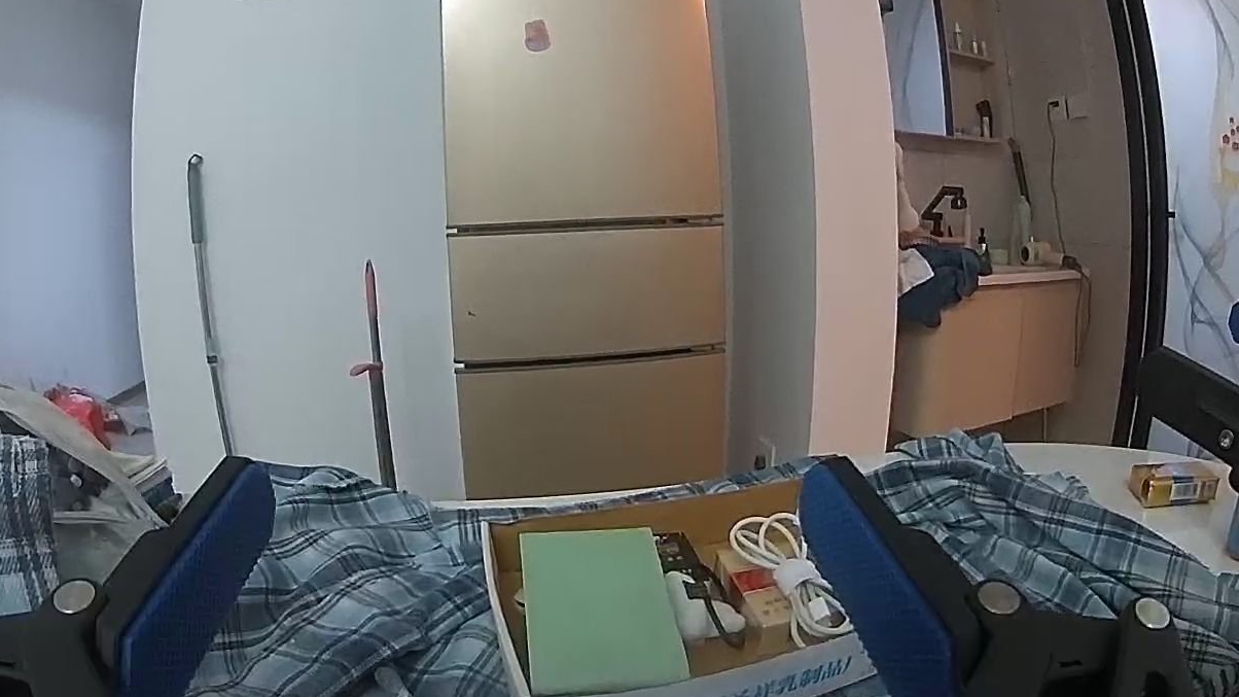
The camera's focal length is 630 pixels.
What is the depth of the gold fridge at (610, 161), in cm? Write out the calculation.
Actual span ≈ 51.1 cm
Opposite edges: (447, 169), (717, 156)
Span in the image = √((717 - 447)² + (169 - 156)²) = 270 px
Distance from the camera = focal length · actual span / span in the image = 630 · 51.1 / 270 = 119.2 cm
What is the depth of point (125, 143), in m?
3.093
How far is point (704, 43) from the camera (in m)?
1.152
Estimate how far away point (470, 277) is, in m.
1.134
